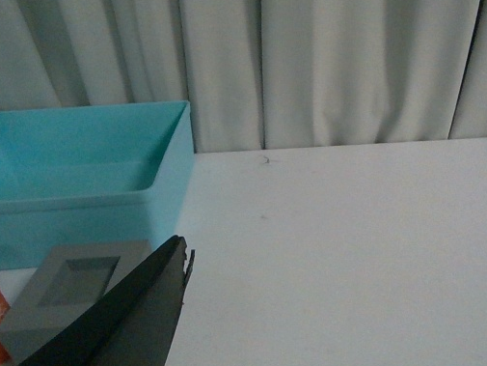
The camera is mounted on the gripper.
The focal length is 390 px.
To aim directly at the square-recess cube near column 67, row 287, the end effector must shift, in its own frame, down.
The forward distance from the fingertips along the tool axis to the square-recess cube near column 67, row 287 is 0.157 m.
